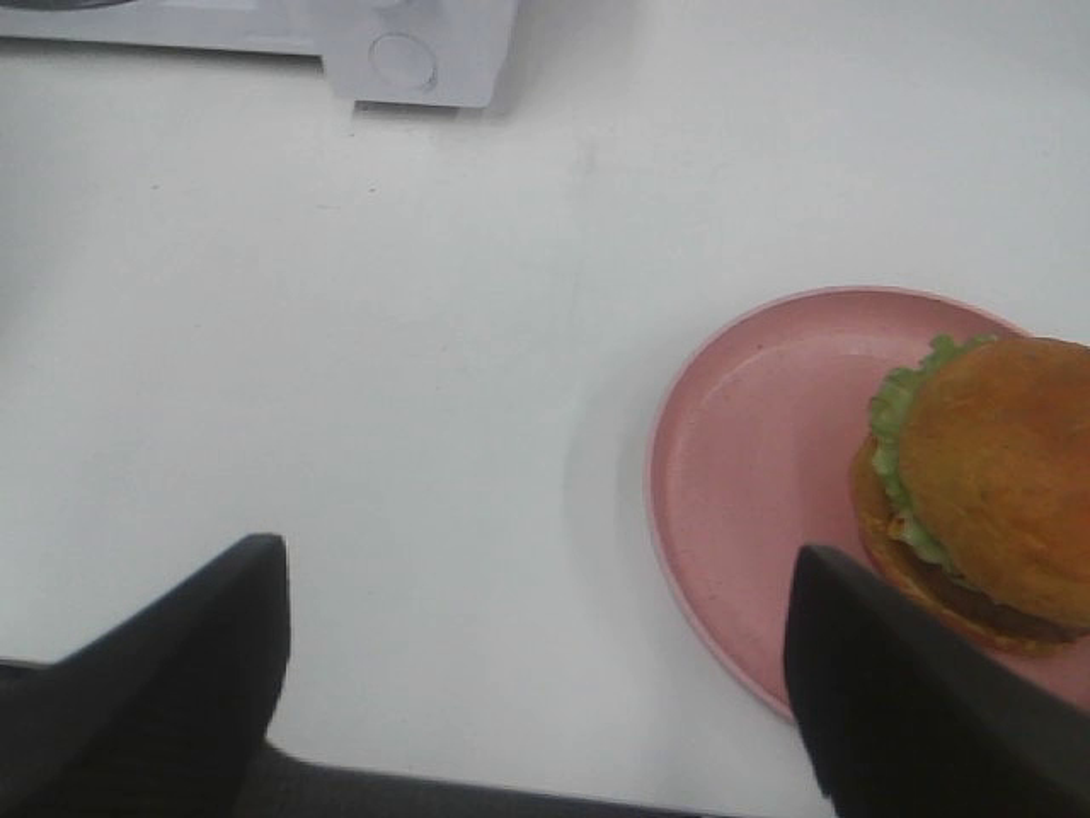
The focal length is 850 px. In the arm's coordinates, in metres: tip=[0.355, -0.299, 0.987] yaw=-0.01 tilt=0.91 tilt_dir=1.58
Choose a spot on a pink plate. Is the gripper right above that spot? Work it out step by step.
Pink plate: at (750, 462)
Where the gripper would land: (548, 787)
Gap right in the picture ~ 0.092 m
Gap up in the picture ~ 0.128 m
Picture right, in the arm's axes = (cos(yaw), sin(yaw)) = (cos(-0.01), sin(-0.01)) = (1.000, -0.010)
Picture up, in the arm's axes = (-sin(yaw), cos(yaw)) = (0.010, 1.000)
Move = gap right * picture right + gap up * picture up = 0.092 * (1.000, -0.010) + 0.128 * (0.010, 1.000) = (0.093, 0.127) m
Goal = tip + move = (0.355, -0.299) + (0.093, 0.127) = (0.448, -0.172) m
Length of the move = sqrt(0.093**2 + 0.127**2) = 0.157 m
Lined up (within 0.02 m)? 0.157 >= 0.02, so no
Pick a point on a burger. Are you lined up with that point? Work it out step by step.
Burger: at (998, 478)
Where the gripper would land: (548, 787)
Gap right in the picture ~ 0.156 m
Gap up in the picture ~ 0.087 m
Picture right, in the arm's axes = (cos(yaw), sin(yaw)) = (cos(-0.01), sin(-0.01)) = (1.000, -0.010)
Picture up, in the arm's axes = (-sin(yaw), cos(yaw)) = (0.010, 1.000)
Move = gap right * picture right + gap up * picture up = 0.156 * (1.000, -0.010) + 0.087 * (0.010, 1.000) = (0.157, 0.085) m
Goal = tip + move = (0.355, -0.299) + (0.157, 0.085) = (0.512, -0.214) m
Length of the move = sqrt(0.157**2 + 0.085**2) = 0.179 m
Lined up (within 0.02 m)? 0.179 >= 0.02, so no
